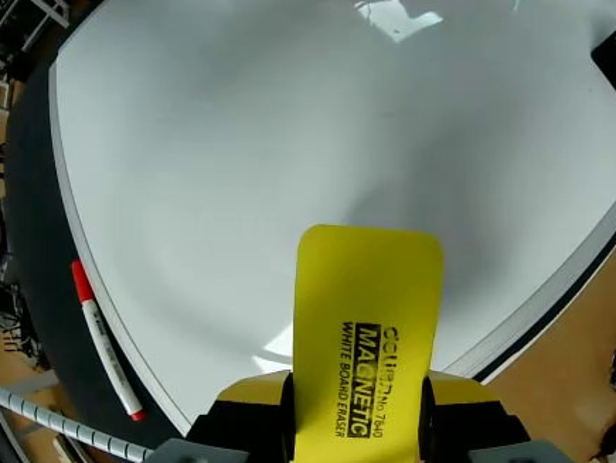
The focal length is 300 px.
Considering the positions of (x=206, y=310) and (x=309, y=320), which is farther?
(x=206, y=310)

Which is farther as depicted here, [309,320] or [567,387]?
[567,387]

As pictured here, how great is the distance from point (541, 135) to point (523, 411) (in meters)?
0.21

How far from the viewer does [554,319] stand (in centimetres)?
15.0

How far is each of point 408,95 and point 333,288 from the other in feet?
0.45

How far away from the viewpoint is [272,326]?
0.17m

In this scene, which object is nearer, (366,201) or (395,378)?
(395,378)

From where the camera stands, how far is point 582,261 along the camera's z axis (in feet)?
0.46

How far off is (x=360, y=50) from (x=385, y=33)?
0.083 feet

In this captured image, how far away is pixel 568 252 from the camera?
0.14 m

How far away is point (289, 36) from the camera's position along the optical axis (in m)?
0.19

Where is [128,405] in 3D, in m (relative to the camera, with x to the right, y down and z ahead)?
(-0.162, 0.142, 0.190)

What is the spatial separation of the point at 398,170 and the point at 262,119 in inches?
3.65

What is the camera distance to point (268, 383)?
99 millimetres

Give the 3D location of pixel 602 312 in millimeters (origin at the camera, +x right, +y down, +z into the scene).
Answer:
(226, 62, 140)

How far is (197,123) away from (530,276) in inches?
9.69

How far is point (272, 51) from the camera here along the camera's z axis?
189 millimetres

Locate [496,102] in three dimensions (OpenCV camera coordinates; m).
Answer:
(0.122, -0.090, 0.158)

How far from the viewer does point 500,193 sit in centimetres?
15.4

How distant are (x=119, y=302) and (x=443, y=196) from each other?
0.24 metres

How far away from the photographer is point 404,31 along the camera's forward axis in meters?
0.17
